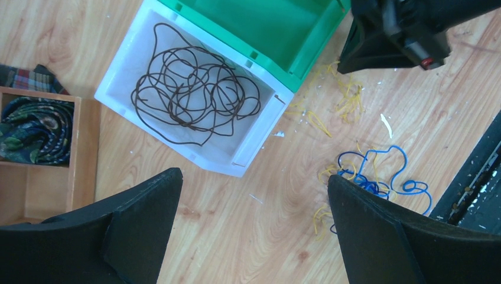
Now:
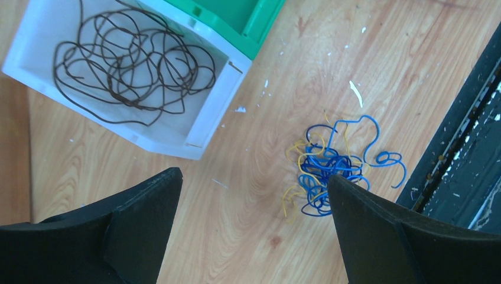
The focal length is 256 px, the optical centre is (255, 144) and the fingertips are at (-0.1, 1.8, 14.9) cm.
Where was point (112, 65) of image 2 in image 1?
[172, 91]
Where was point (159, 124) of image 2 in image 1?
[209, 144]
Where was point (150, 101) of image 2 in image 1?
[203, 123]
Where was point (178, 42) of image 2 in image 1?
[230, 73]
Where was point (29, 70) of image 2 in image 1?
[115, 97]
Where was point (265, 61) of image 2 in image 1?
[304, 93]
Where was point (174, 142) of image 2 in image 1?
[222, 161]
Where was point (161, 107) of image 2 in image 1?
[211, 129]
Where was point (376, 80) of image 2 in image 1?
[406, 114]
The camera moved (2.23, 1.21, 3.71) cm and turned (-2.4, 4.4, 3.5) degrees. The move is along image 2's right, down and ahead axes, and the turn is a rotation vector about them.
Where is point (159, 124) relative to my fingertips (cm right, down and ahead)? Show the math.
Same point in image 1: (209, 144)
Lens distortion: small
Without the rotation = (209, 144) rotated by (2.4, -4.4, -3.5) degrees = (188, 137)
Parallax in x = 188 - 159 = 29 px
Pixels from centre = 188 - 255 = -67 px
Depth = (focal length · move right - pixels from centre · move ahead) / parallax = (256 · 2.23 - (-67) · 3.71) / 29 = (570.88 - (-248.57)) / 29 = 819.45 / 29 = 28.3 cm
Right of the camera = (x - centre x) · depth / focal length = (159 - 255) · 28.3 / 256 = -10.6 cm
Down from the camera = (y - centre y) · depth / focal length = (124 - 144) · 28.3 / 256 = -2.2 cm
From the fingertips = (right, down, depth) - fingertips = (-10.6, -2.2, 28.3) - (-0.1, 1.8, 14.9) = (-10.5, -4.0, 13.4) cm
Between the fingers? no
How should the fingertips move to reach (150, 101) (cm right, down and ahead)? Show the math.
Same point in image 1: (203, 123)
Lens distortion: small
Without the rotation = (203, 123) rotated by (2.4, -4.4, -3.5) degrees = (180, 116)
Parallax in x = 180 - 150 = 30 px
Pixels from centre = 180 - 255 = -75 px
Depth = (focal length · move right - pixels from centre · move ahead) / parallax = (256 · 2.23 - (-75) · 3.71) / 30 = (570.88 - (-278.25)) / 30 = 849.13 / 30 = 28.3 cm
Right of the camera = (x - centre x) · depth / focal length = (150 - 255) · 28.3 / 256 = -11.6 cm
Down from the camera = (y - centre y) · depth / focal length = (101 - 144) · 28.3 / 256 = -4.8 cm
From the fingertips = (right, down, depth) - fingertips = (-11.6, -4.8, 28.3) - (-0.1, 1.8, 14.9) = (-11.5, -6.6, 13.4) cm
Between the fingers? no
